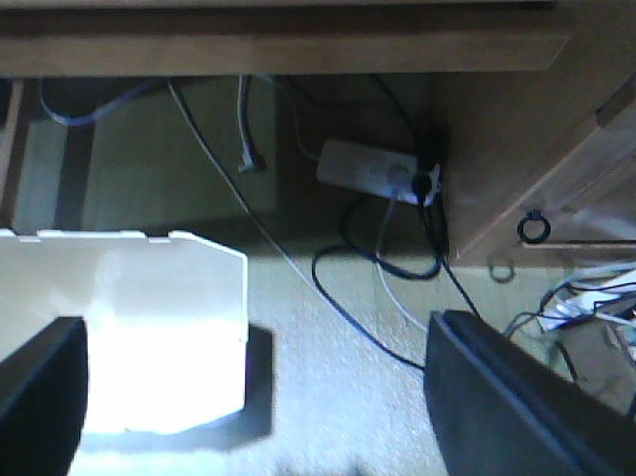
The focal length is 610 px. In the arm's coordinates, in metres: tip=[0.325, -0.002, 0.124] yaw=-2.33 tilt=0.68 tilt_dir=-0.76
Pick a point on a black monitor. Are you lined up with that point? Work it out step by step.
Black monitor: pixel (532, 450)
Where the gripper would land if it went straight down: (252, 396)
Offset right in the picture: about 0.033 m
Offset up in the picture: about -0.014 m
Picture right, in the arm's axes = (cos(yaw), sin(yaw)) = (cos(-2.33), sin(-2.33)) = (-0.688, -0.725)
Picture up, in the arm's axes = (-sin(yaw), cos(yaw)) = (0.725, -0.688)
Move = offset right * picture right + offset up * picture up = 0.033 * (-0.688, -0.725) + (-0.014) * (0.725, -0.688) = (-0.033, -0.014) m
Target = tip + move = (0.325, -0.002) + (-0.033, -0.014) = (0.292, -0.016) m
Length of the move = sqrt((-0.033)^2 + (-0.014)^2) = 0.036 m
Lined up (within 0.02 m)? 0.036 >= 0.02, so no
